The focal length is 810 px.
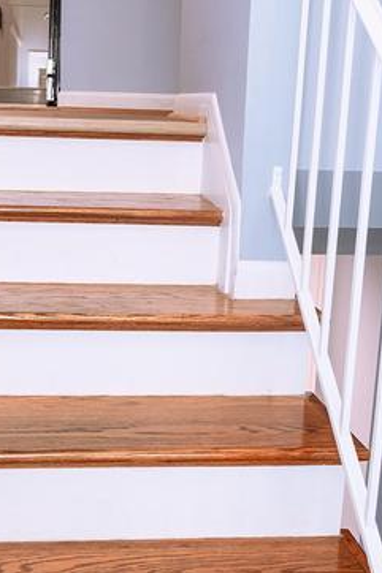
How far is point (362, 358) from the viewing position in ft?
13.8

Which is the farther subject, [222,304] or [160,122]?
[160,122]

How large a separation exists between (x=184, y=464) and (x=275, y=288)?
1.99ft

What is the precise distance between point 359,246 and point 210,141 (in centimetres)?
84

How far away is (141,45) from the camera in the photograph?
12.4 ft

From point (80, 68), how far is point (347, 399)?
2.74 metres

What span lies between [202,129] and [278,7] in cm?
50

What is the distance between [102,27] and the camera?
12.3 ft

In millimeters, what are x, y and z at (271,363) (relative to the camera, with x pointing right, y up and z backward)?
(180, -173, -1874)

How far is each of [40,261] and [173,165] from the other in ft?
1.79

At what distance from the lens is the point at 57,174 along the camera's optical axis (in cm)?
227

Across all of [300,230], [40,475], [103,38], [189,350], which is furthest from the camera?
[103,38]

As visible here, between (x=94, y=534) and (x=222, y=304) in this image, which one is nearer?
(x=94, y=534)

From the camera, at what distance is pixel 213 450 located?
1.56m

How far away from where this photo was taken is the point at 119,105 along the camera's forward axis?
12.6 ft

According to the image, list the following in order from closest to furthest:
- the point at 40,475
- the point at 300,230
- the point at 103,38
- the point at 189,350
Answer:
the point at 40,475 < the point at 189,350 < the point at 300,230 < the point at 103,38

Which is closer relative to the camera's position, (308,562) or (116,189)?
(308,562)

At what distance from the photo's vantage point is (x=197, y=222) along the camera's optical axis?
2.07 m

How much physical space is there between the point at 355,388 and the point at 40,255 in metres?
2.78

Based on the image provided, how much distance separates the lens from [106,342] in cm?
177

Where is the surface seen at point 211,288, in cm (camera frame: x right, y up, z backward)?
(5, 0, -208)

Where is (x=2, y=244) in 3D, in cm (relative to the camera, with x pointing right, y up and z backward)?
(-47, 10, -198)

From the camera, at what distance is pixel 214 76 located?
7.16 feet
